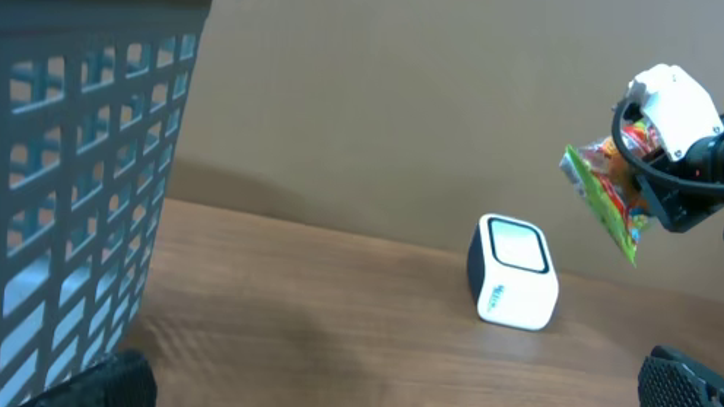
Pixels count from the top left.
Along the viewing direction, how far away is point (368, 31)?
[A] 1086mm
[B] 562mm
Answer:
B
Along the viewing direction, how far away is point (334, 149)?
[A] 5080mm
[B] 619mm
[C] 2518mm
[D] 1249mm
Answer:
B
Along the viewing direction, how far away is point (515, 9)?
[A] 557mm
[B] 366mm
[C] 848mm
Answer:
A
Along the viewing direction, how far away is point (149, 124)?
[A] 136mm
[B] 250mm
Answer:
B
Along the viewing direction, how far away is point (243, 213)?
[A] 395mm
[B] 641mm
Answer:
B
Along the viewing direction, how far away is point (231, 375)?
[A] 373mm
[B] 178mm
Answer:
A
